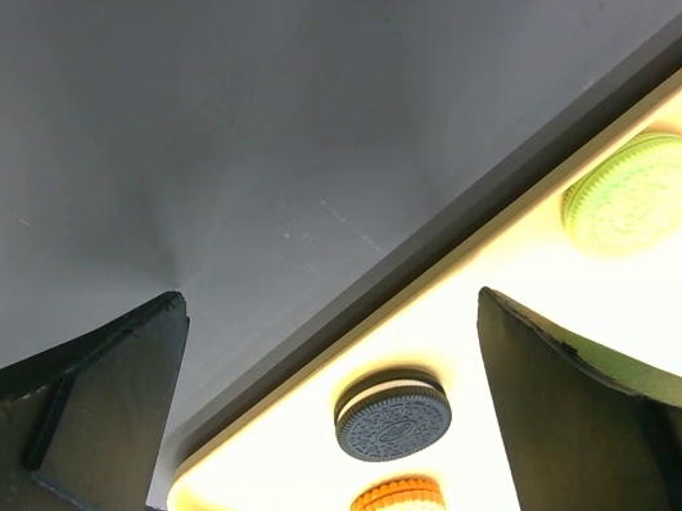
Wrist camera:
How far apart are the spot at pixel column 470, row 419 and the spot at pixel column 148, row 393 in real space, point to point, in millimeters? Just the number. 154
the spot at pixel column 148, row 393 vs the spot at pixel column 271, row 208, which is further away spot at pixel column 271, row 208
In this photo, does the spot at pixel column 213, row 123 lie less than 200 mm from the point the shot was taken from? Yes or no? Yes
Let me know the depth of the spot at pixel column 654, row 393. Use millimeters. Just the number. 75
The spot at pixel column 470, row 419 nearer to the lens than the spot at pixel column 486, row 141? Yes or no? No
